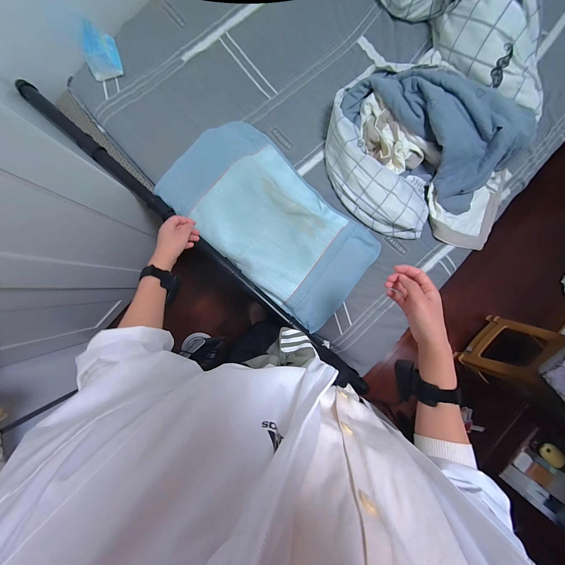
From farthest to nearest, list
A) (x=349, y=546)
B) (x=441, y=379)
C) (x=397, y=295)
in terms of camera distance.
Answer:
(x=397, y=295), (x=441, y=379), (x=349, y=546)

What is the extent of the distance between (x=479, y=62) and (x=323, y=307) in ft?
3.000

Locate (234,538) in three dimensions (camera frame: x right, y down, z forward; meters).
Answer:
(-0.027, 0.147, 0.139)

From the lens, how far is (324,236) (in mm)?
810

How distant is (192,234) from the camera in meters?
0.593

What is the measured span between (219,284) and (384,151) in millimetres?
1147

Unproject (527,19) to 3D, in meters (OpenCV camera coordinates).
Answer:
(0.717, -0.769, 0.710)

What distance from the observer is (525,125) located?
71.5cm

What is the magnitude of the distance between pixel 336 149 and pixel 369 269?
16.69 inches

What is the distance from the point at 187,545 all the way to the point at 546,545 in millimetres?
1230

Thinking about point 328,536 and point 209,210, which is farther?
point 209,210

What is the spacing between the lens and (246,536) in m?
0.140

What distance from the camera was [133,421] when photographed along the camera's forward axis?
0.187m

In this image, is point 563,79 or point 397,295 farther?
point 563,79

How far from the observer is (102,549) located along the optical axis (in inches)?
4.96

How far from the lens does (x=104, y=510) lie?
5.45 inches

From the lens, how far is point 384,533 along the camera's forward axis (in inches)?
7.18

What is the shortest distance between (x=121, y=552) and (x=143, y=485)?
0.028m

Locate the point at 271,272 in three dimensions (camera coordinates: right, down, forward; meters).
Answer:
(-0.035, -0.030, 0.775)

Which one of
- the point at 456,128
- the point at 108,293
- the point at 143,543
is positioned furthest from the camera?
the point at 108,293

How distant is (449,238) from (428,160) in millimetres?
284

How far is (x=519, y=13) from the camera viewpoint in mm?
702

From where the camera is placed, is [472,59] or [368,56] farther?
[368,56]
